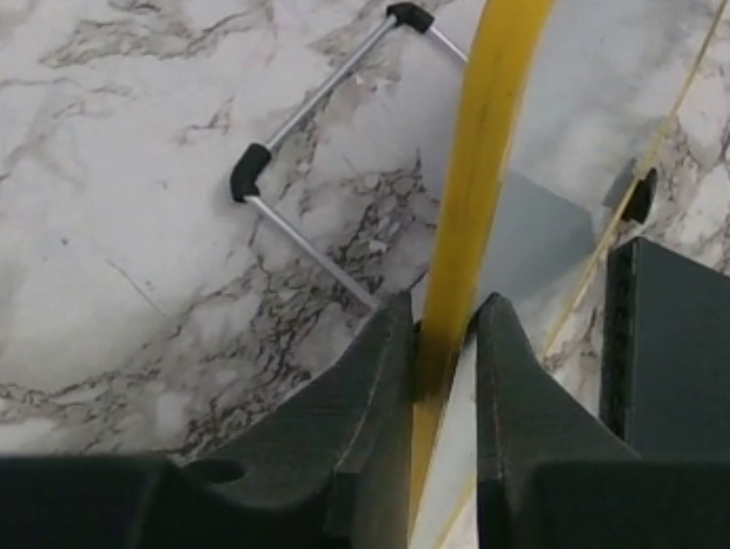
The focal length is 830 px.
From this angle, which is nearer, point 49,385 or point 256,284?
point 49,385

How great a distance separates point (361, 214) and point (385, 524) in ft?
0.93

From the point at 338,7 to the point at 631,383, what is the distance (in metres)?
0.23

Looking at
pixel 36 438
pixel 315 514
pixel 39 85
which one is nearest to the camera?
pixel 315 514

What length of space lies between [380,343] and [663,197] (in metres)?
0.38

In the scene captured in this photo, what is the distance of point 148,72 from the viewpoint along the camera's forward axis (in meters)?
0.35

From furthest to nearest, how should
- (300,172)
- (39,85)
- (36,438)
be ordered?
(300,172), (39,85), (36,438)

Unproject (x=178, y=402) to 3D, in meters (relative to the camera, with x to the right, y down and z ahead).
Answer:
(-0.066, 0.045, 0.314)

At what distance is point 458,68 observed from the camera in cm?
42.8

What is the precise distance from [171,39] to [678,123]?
30.0 centimetres

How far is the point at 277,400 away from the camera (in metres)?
0.33

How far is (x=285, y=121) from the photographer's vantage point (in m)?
0.37

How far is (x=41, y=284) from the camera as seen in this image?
31.0cm

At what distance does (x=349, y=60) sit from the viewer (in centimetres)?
39.8

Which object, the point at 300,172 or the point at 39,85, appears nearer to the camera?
the point at 39,85

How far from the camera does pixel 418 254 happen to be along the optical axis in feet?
1.24

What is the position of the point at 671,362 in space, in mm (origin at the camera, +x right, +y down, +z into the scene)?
(146, 42, 381)

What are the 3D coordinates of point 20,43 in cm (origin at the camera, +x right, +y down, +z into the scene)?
(-13.4, -9.1, 33.7)

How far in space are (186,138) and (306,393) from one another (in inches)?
10.52

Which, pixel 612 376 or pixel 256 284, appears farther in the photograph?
pixel 612 376

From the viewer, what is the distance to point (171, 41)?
1.197 feet

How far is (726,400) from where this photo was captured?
387 mm

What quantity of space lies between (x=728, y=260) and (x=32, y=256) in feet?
1.18
